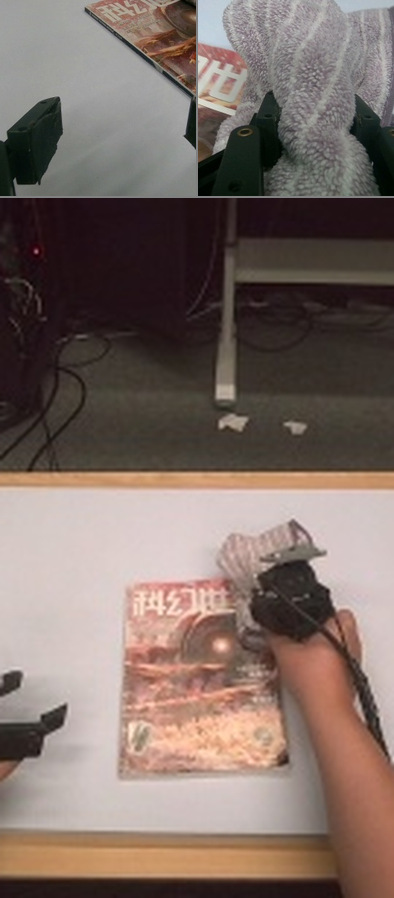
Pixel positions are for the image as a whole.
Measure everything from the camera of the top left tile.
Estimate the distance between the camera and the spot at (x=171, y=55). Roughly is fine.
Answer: 19 cm
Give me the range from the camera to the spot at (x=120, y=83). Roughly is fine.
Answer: 17 cm
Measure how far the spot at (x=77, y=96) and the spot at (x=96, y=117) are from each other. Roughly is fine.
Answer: 3 cm
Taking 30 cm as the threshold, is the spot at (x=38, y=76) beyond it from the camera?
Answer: no
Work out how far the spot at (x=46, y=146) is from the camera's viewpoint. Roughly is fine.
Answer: 8 cm
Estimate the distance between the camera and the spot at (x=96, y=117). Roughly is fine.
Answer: 14 cm
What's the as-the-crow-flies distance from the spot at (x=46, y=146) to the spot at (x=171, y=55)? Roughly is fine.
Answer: 16 cm
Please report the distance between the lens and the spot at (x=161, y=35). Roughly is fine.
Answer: 21 cm
